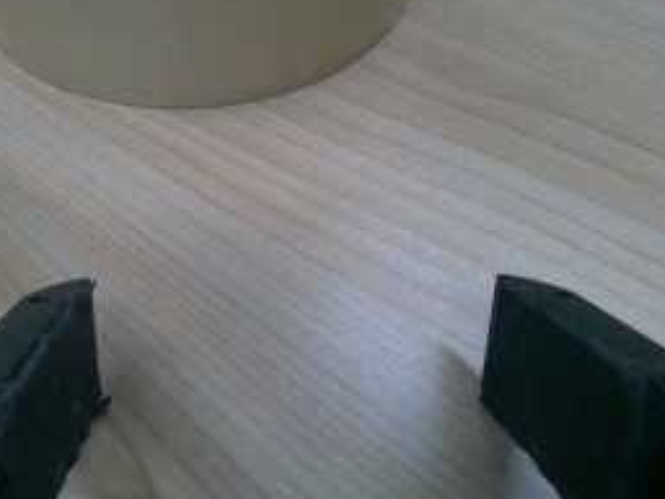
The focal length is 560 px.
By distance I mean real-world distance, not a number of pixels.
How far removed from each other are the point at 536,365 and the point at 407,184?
0.201 ft

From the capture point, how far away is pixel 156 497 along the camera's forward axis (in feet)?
0.295

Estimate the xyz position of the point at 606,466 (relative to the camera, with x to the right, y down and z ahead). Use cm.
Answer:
(3.1, 2.5, 6.8)

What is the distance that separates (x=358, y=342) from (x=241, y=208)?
0.039 meters

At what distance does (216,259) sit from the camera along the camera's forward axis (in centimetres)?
11.6

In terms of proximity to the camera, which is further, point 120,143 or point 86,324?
point 120,143

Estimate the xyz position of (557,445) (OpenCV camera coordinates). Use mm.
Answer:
(29, 25, 76)

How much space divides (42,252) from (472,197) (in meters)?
0.095

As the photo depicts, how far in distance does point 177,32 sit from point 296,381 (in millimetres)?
78

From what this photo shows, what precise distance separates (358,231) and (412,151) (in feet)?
0.089

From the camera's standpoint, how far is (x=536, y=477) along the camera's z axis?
0.102m

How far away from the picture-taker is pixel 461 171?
0.448ft

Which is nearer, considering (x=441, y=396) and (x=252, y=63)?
(x=441, y=396)

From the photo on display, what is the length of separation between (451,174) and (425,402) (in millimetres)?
55

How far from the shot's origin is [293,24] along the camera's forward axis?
0.423ft

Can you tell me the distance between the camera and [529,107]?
15.0 cm

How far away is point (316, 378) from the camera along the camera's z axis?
105 mm

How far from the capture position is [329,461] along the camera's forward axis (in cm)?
9.7

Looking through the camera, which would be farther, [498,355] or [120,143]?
[120,143]

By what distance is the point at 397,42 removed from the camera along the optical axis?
6.24 inches

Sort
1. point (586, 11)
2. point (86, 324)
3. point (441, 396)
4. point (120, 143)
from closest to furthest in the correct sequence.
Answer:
point (86, 324), point (441, 396), point (120, 143), point (586, 11)

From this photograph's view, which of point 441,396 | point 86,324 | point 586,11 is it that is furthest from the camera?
point 586,11

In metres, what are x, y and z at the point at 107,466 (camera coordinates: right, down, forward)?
(-0.039, 0.038, 0.091)
